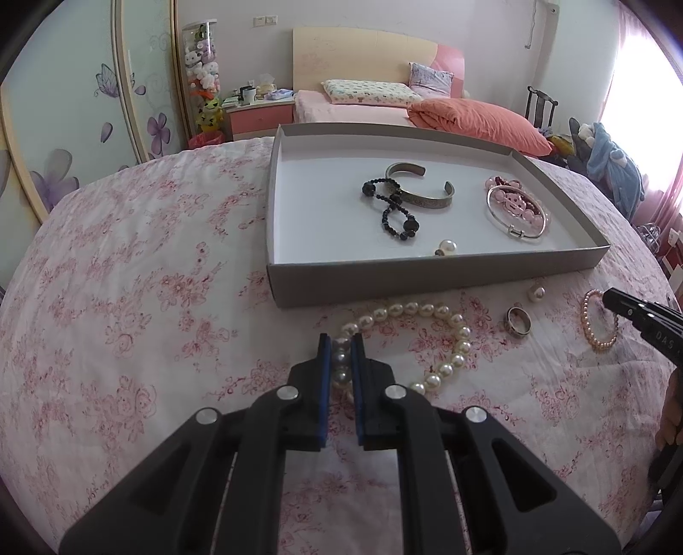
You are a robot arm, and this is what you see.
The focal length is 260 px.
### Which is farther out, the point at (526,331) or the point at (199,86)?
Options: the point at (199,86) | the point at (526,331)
the point at (199,86)

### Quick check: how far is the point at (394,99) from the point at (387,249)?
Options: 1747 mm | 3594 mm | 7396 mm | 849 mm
1747 mm

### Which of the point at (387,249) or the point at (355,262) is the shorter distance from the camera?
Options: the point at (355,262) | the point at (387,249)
the point at (355,262)

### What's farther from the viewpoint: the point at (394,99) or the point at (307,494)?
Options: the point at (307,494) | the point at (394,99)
the point at (394,99)

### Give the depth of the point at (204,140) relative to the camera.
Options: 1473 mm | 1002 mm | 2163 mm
1473 mm

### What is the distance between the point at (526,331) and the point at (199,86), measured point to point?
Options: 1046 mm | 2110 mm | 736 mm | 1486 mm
2110 mm

